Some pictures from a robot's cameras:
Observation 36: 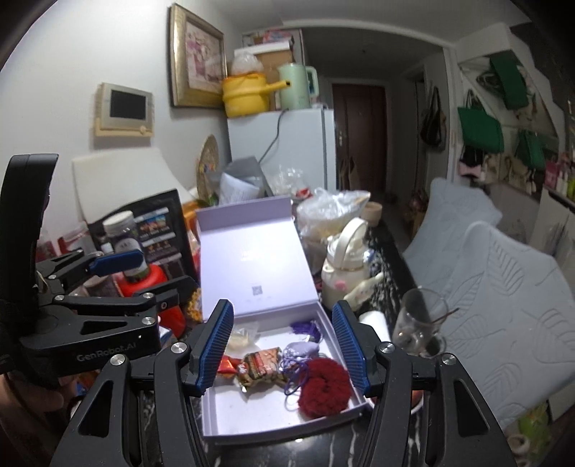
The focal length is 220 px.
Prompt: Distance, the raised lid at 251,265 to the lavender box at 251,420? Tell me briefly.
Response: Close to 11.9 inches.

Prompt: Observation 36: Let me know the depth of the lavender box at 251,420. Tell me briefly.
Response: Somewhere near 10.1 inches.

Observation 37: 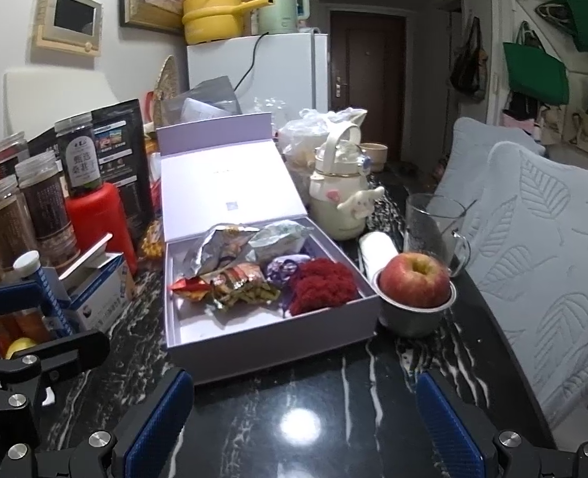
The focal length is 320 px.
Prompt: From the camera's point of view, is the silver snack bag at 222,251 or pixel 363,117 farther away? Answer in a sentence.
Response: That would be pixel 363,117.

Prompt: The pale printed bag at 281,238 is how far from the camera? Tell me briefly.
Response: Close to 17.1 inches.

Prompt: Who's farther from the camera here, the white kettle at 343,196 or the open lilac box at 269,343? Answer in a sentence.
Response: It would be the white kettle.

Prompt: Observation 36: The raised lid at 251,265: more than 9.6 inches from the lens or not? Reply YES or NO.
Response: YES

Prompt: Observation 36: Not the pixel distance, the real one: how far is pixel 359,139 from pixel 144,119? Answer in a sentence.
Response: The distance is about 143.0 inches.

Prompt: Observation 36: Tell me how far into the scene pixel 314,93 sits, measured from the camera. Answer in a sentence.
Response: The depth is 36.1 inches.

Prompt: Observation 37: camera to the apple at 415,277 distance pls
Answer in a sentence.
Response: The apple at 415,277 sits about 12.4 inches away.

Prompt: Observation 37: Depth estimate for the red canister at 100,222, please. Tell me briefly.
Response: About 16.0 inches from the camera.

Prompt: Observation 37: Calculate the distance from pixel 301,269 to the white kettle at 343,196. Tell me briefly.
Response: About 6.7 inches, straight-line.

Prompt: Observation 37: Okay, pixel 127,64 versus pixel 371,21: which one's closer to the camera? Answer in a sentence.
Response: The closer one is pixel 127,64.

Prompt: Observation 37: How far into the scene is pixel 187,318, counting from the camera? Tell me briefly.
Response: About 15.2 inches from the camera.

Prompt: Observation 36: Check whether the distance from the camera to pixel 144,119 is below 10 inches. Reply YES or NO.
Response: NO

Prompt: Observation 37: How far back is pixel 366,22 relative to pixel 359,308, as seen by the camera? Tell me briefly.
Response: Around 114.5 inches, I think.

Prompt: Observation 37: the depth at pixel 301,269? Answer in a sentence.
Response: The depth is 15.1 inches.

